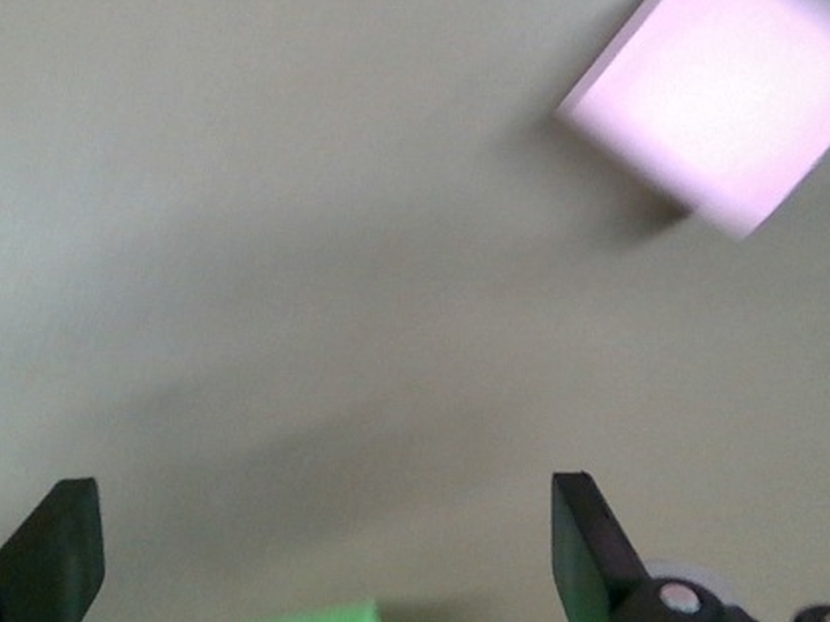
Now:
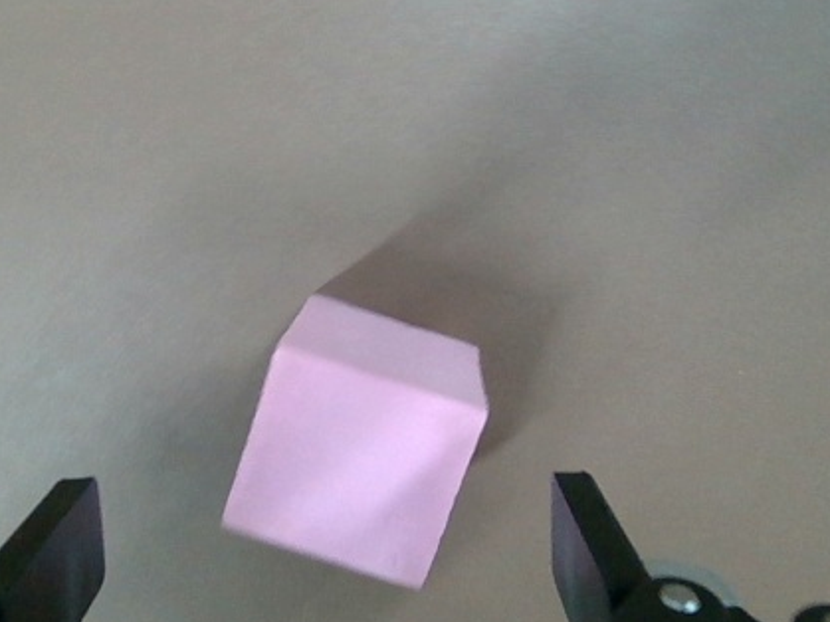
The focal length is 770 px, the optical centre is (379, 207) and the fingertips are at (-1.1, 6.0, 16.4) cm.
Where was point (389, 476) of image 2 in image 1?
[767, 107]
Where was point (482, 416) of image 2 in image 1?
out of view
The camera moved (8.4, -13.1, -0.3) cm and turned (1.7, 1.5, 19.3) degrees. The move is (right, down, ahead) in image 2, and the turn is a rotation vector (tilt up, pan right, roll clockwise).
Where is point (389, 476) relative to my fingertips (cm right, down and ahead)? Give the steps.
Match in image 1: (767, 107)
Lens distortion: small
With the camera's turn undone = (767, 107) rotated by (-1.7, -1.5, -19.3) degrees = (690, 14)
Parallax in y = 14 - 476 = -462 px
Pixels from centre = 14 - 207 = -193 px
Depth = (focal length * move down - pixels from centre * move ahead) / parallax = (770 * (-13.1) - (-193) * (-0.3)) / (-462) = (-10087 - 57.9) / (-462) = -10144.9 / (-462) = 22.0 cm
Right of the camera = (x - centre x) * depth / focal length = (389 - 379) * 22.0 / 770 = 0.3 cm
Down from the camera = (y - centre y) * depth / focal length = (476 - 207) * 22.0 / 770 = 7.7 cm
From the fingertips = (right, down, depth) - fingertips = (0.3, 7.7, 22.0) - (-1.1, 6.0, 16.4) = (1.4, 1.7, 5.6) cm
Would closing now pinch that exact spot? no
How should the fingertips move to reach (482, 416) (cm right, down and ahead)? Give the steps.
Match in image 1: out of view, so can't triangulate
Depth ≈ 21.3 cm
Right of the camera = (x - centre x) * depth / focal length = (482 - 379) * 21.3 / 770 = 2.8 cm
Down from the camera = (y - centre y) * depth / focal length = (416 - 207) * 21.3 / 770 = 5.8 cm
From the fingertips = (right, down, depth) - fingertips = (2.8, 5.8, 21.3) - (-1.1, 6.0, 16.4) = (3.9, -0.2, 4.9) cm
Would closing now pinch that exact spot? no
